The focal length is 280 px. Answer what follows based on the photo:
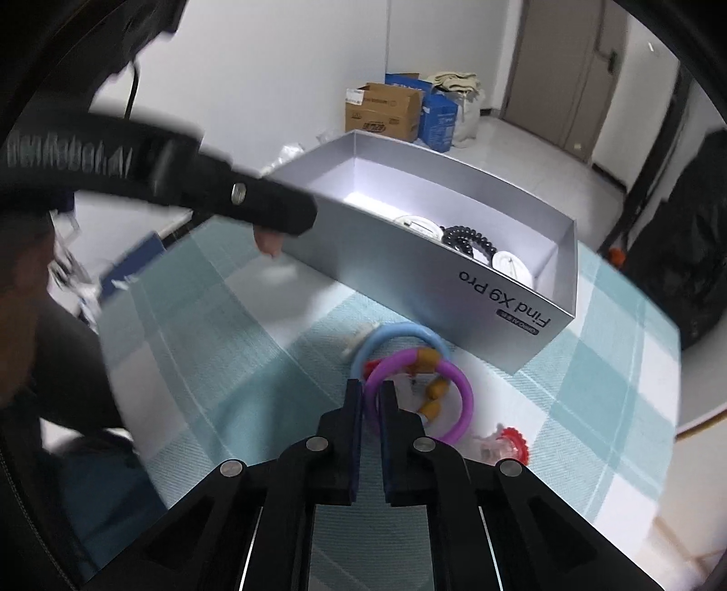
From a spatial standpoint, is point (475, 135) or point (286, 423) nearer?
point (286, 423)

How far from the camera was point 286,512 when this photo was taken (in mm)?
49

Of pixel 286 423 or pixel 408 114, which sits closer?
pixel 286 423

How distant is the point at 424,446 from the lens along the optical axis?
7.4 cm

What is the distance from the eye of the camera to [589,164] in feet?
4.800

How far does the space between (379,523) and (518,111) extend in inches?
104.46

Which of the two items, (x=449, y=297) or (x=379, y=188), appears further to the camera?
(x=379, y=188)

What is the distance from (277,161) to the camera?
2.921 feet

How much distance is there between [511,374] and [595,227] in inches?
54.49

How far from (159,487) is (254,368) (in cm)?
9.4

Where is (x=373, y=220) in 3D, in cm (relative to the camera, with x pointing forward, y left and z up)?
(12.3, -0.1, 4.4)

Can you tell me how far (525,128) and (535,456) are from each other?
2573mm

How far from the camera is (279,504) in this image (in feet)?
0.167

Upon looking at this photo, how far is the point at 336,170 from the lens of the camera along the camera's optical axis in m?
0.197

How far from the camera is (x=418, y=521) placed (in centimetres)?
10.4

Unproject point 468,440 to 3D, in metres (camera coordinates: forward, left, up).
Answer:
(0.127, -0.050, -0.064)

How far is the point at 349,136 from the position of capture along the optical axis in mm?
184
